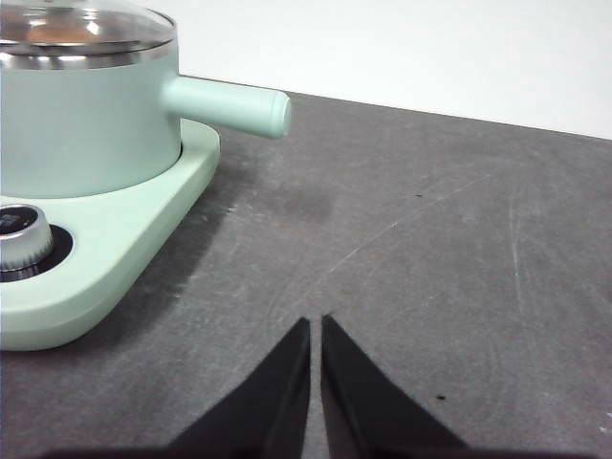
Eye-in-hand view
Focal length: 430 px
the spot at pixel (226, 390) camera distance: 236 mm
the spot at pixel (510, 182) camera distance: 505 mm
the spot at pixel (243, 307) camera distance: 289 mm
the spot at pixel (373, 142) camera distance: 562 mm
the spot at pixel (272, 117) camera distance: 280 mm
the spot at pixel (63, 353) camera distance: 243 mm
